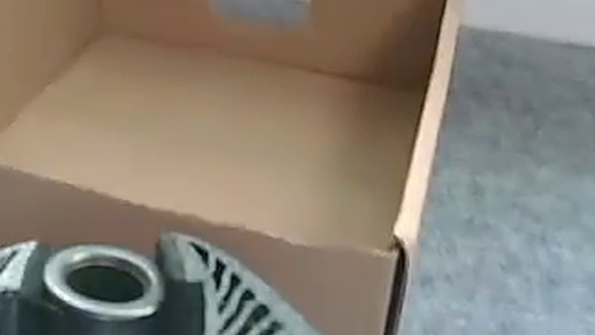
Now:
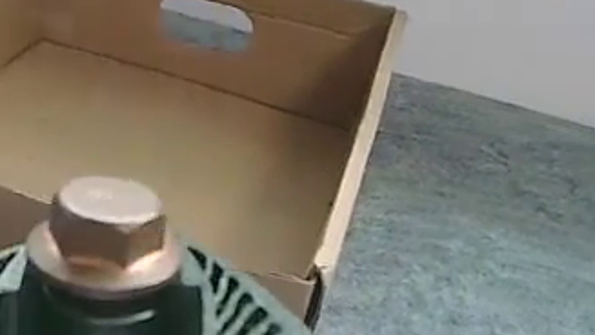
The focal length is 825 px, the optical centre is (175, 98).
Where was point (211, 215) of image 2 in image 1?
[289, 195]
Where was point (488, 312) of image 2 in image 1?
[589, 269]
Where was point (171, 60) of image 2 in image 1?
[233, 41]
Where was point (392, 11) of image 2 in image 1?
out of view
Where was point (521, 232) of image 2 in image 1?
out of view
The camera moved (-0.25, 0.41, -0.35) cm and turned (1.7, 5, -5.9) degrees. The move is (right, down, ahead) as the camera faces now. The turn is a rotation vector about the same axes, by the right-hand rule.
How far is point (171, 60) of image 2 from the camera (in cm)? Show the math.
In image 1: (233, 41)
Lens distortion: small
With the camera's turn undone = (233, 41) rotated by (-1.7, -5, 5.9) degrees = (165, 68)
Disparity in y = 68 - 60 = 8 px, too small to triangulate
Depth: about 41.3 cm
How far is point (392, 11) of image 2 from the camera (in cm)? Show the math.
In image 1: out of view, so can't triangulate
Depth: about 36.0 cm
